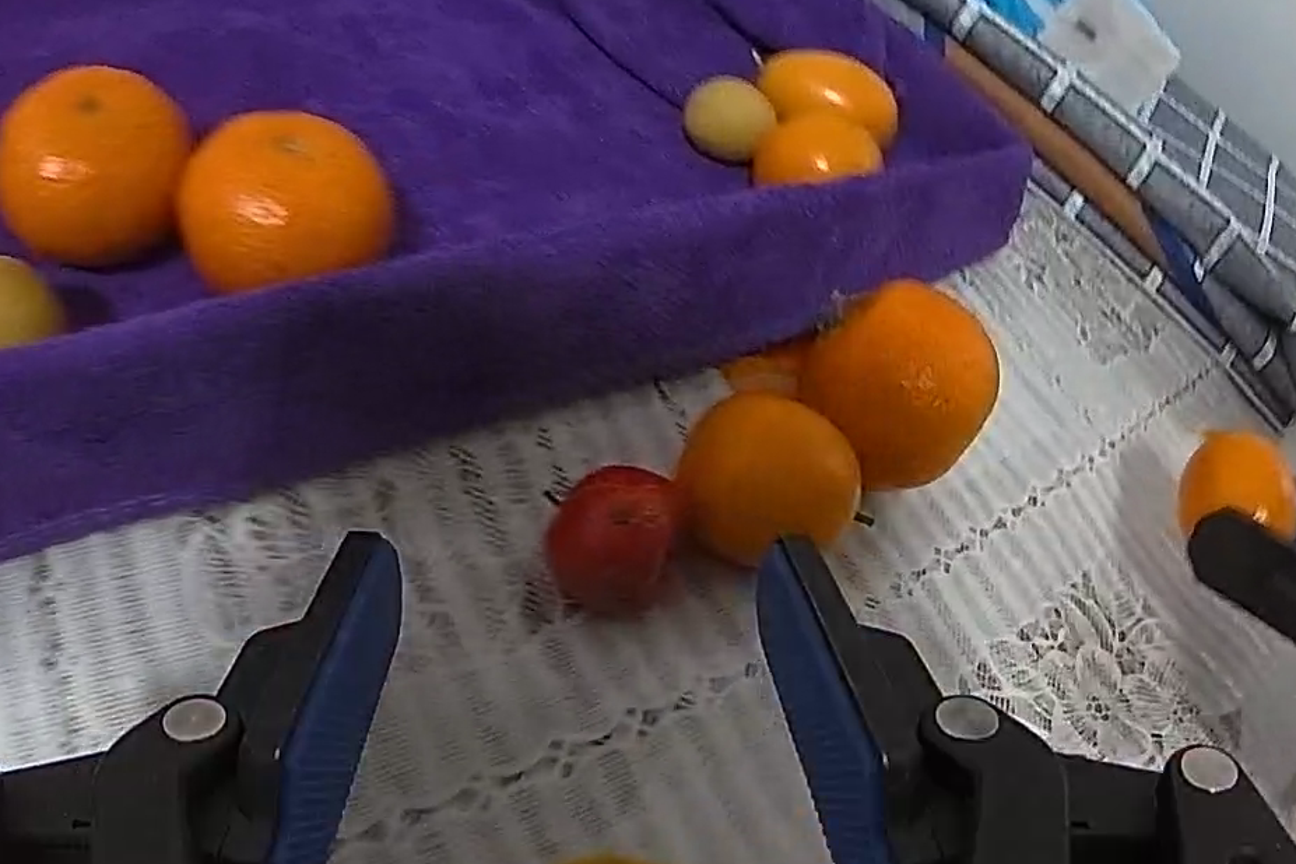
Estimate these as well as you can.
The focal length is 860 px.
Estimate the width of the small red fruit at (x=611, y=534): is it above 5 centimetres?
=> no
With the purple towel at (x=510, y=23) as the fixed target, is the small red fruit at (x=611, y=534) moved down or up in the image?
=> up
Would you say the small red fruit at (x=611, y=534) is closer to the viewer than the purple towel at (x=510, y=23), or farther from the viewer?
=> closer
